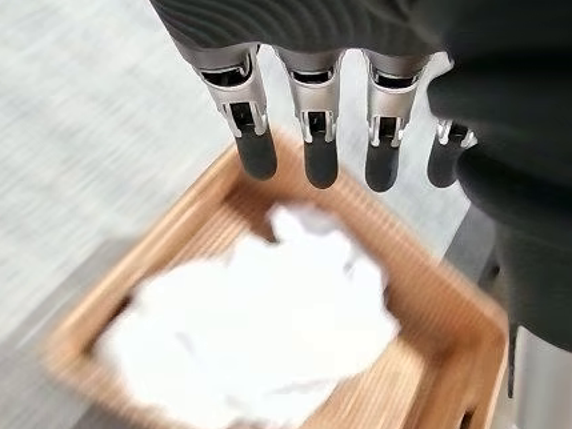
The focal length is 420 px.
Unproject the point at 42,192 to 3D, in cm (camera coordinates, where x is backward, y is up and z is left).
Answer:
(-56.3, 2.3, 29.3)

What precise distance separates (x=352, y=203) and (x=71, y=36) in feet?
1.60

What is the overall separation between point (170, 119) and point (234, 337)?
41.0cm

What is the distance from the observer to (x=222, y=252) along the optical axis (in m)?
0.48

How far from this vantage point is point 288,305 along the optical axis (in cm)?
38.3

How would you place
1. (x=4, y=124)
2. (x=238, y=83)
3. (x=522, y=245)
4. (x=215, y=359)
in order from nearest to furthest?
1. (x=522, y=245)
2. (x=238, y=83)
3. (x=215, y=359)
4. (x=4, y=124)

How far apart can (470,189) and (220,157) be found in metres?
0.37

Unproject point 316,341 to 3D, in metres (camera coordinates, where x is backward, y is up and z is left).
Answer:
(-0.377, -0.119, -0.028)

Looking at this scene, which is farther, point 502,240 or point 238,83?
point 238,83

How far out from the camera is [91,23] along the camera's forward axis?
69.3 cm

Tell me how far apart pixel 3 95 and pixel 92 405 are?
40.4cm

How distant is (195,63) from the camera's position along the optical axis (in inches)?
4.57

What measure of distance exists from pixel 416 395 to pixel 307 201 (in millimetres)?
274

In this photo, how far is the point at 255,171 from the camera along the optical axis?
0.17 meters

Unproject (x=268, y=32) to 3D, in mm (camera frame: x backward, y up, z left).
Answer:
(-88, 35, 3)

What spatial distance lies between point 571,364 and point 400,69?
92 millimetres

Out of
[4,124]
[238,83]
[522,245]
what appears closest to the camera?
[522,245]

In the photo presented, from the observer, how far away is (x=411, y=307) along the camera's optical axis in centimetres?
49.9

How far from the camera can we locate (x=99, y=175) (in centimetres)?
59.7

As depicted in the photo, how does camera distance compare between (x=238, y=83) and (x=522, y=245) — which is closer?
(x=522, y=245)

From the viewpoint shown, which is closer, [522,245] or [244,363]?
[522,245]

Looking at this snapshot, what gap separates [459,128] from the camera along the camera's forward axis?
0.13 meters

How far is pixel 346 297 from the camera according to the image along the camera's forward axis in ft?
1.43
